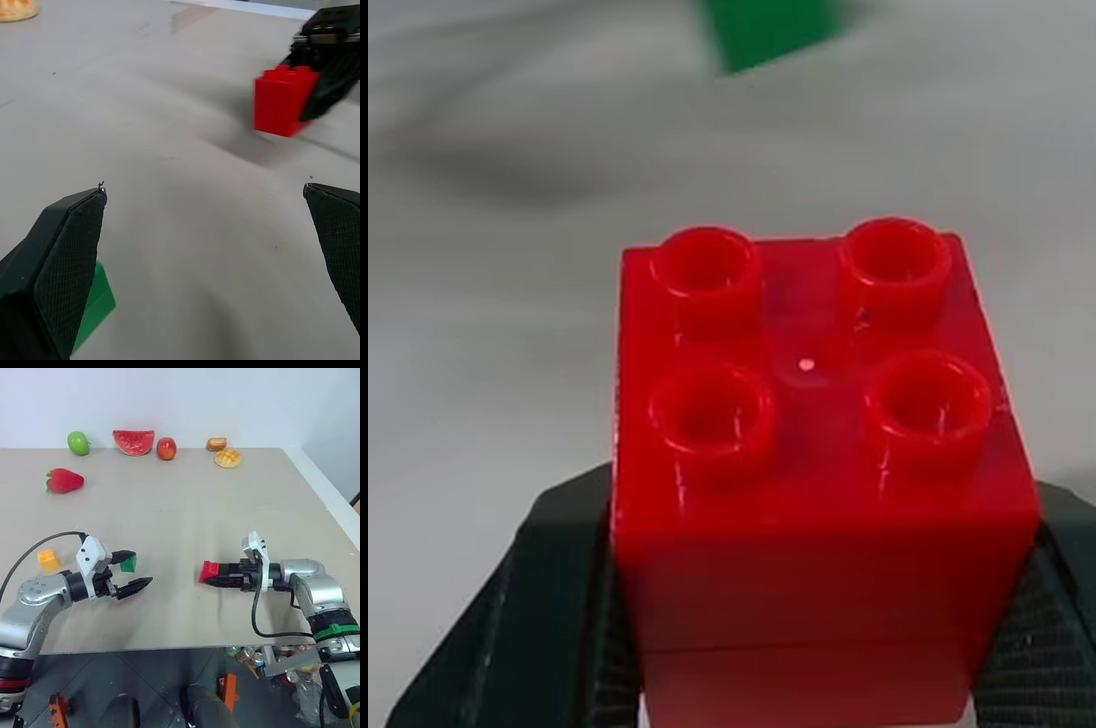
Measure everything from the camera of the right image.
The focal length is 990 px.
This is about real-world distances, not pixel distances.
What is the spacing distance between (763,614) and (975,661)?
20 millimetres

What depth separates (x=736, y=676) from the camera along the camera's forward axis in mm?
84

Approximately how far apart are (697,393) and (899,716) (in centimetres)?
3.6

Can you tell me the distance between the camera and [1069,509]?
77 mm

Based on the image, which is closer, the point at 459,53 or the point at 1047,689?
the point at 1047,689

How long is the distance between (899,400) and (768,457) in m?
0.01

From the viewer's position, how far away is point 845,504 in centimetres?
7.1

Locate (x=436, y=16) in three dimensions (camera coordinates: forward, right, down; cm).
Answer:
(29.5, -8.8, -10.4)

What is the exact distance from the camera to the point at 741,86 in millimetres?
225

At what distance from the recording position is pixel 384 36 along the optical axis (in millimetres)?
295

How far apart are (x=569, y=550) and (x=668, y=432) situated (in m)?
0.01

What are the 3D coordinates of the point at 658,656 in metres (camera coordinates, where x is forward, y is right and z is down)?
(0.082, -0.006, 0.025)

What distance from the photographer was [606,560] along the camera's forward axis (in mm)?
75

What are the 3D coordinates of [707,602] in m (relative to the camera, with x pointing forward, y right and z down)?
(0.077, -0.002, 0.019)

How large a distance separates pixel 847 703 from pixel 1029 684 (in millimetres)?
18

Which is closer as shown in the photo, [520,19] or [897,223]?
[897,223]

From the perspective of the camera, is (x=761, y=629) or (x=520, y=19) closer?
(x=761, y=629)

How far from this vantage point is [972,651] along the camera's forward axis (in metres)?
0.08

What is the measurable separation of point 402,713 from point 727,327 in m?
0.04

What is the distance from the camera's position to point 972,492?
72 mm

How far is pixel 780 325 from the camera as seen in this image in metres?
0.08
